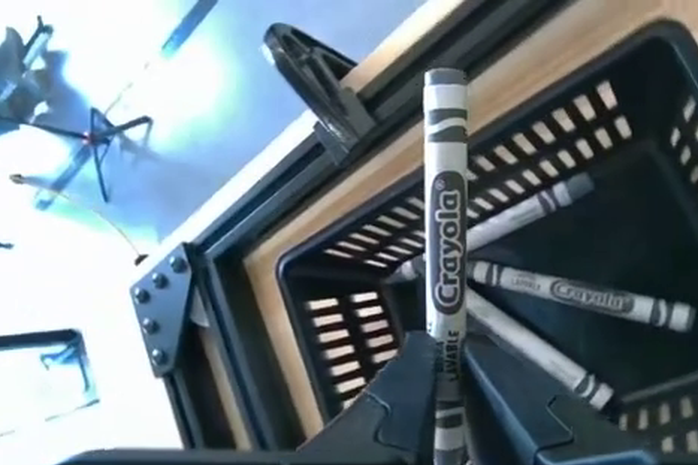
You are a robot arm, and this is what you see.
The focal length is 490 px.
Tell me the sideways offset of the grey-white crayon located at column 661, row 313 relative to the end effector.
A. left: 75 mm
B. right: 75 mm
B
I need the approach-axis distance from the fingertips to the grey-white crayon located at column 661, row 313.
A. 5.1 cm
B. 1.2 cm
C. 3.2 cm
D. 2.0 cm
A
